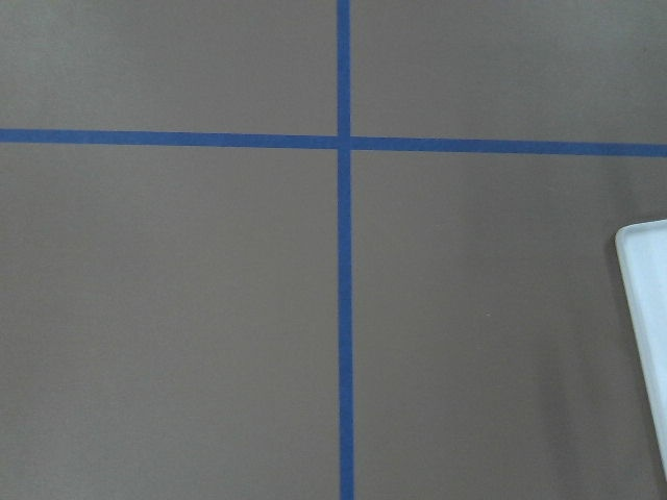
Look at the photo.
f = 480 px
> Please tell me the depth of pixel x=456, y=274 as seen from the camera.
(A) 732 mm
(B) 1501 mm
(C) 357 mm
(C)
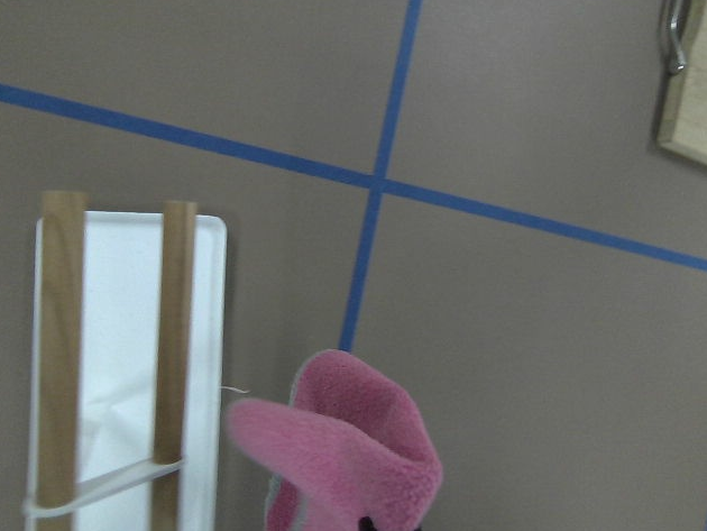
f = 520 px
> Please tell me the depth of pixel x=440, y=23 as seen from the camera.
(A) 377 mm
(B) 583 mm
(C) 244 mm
(A)
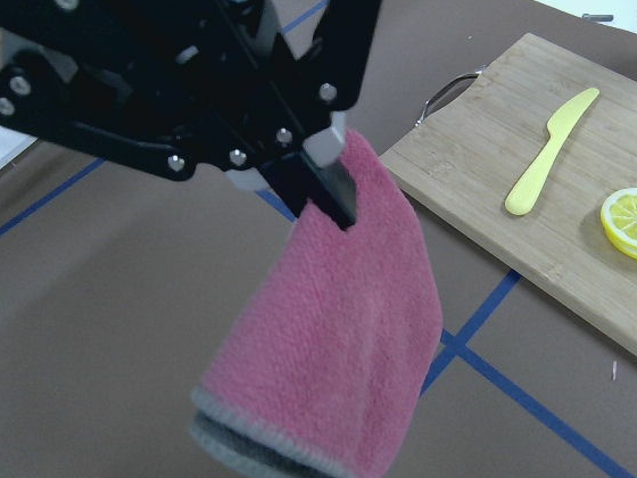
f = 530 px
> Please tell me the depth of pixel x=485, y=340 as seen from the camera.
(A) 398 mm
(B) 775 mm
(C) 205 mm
(A)
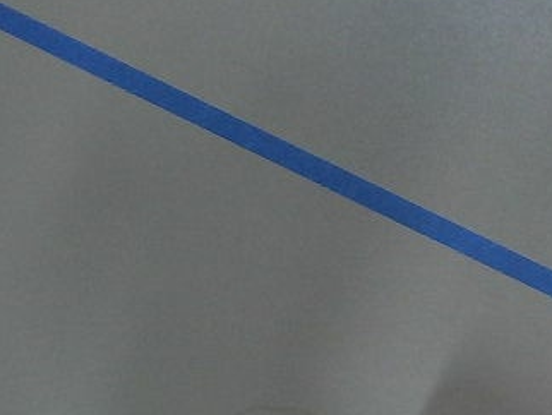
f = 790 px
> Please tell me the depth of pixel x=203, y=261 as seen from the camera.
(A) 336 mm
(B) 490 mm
(A)
